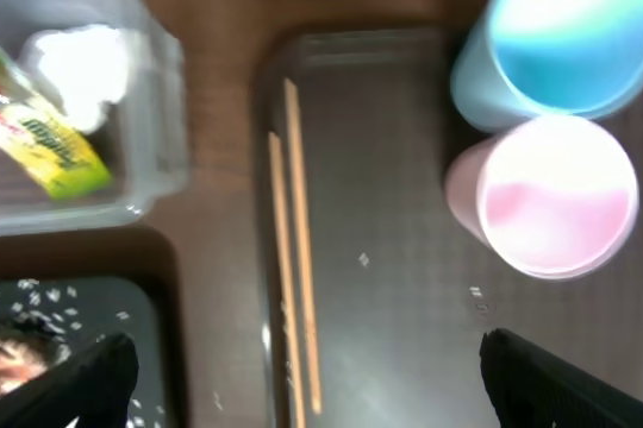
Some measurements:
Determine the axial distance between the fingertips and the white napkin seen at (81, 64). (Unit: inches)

7.6 in

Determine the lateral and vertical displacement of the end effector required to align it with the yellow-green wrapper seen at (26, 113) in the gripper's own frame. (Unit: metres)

Left 0.170 m and up 0.025 m

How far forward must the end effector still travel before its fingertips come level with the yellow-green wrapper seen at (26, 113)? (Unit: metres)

0.164 m

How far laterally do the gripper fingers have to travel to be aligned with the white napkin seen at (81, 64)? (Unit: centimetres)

Left 14.7 cm

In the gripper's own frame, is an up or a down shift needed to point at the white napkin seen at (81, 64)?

Up

